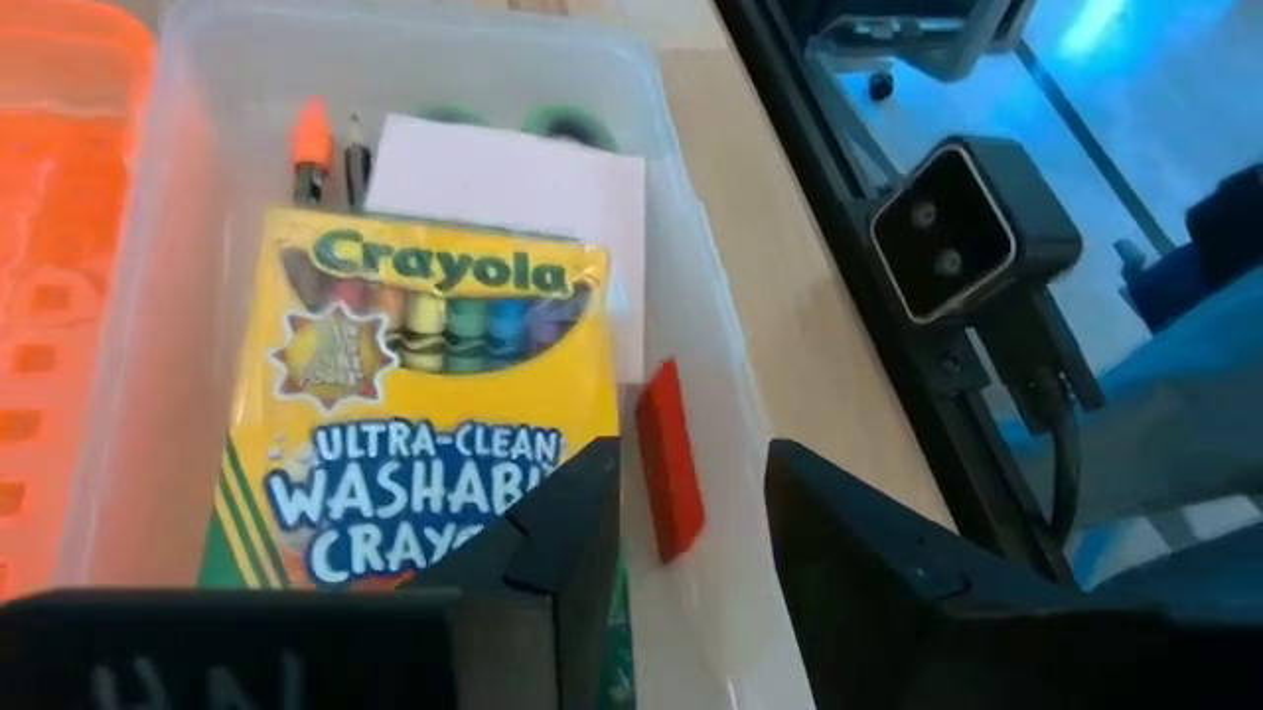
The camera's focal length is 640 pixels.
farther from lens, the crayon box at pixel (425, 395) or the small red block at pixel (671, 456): the small red block
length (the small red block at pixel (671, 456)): 4.5 cm
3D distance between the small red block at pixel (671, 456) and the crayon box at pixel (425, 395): 6.3 cm
